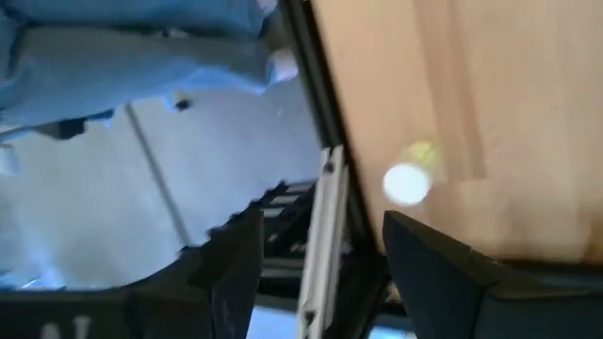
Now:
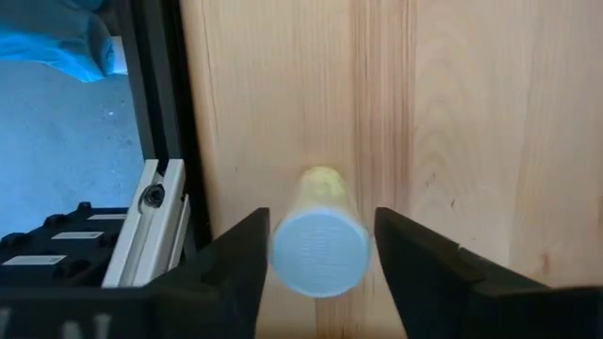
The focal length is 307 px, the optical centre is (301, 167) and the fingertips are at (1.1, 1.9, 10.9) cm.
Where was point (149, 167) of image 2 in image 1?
[324, 152]
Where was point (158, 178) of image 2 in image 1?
[330, 158]
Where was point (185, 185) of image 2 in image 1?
[344, 160]
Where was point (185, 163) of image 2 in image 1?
[343, 148]
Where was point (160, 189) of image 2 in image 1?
[332, 164]
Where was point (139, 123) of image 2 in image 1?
[314, 122]
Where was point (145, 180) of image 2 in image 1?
[324, 160]
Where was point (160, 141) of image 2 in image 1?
[326, 132]
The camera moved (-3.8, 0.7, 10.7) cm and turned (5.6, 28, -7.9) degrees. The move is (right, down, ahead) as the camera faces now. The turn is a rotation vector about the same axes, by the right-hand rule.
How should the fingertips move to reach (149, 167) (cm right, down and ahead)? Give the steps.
In image 1: (324, 152)
Lens distortion: small, but the parallax is too slight for a reliable depth
Estimated depth ~ 13.8 cm
Right of the camera = (x - centre x) * depth / focal length = (149 - 301) * 13.8 / 307 = -6.8 cm
Down from the camera = (y - centre y) * depth / focal length = (167 - 167) * 13.8 / 307 = 0.0 cm
From the fingertips = (right, down, depth) - fingertips = (-6.8, 0.0, 13.8) - (1.1, 1.9, 10.9) = (-7.9, -1.9, 2.9) cm
If I closed now, would that point be between the fingertips? no
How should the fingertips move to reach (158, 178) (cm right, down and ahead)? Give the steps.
In image 1: (330, 158)
Lens distortion: small, but the parallax is too slight for a reliable depth
Estimated depth ~ 13.9 cm
Right of the camera = (x - centre x) * depth / focal length = (158 - 301) * 13.9 / 307 = -6.5 cm
Down from the camera = (y - centre y) * depth / focal length = (178 - 167) * 13.9 / 307 = 0.5 cm
From the fingertips = (right, down, depth) - fingertips = (-6.5, 0.5, 13.9) - (1.1, 1.9, 10.9) = (-7.6, -1.4, 3.0) cm
If I closed now, would that point be between the fingertips? no
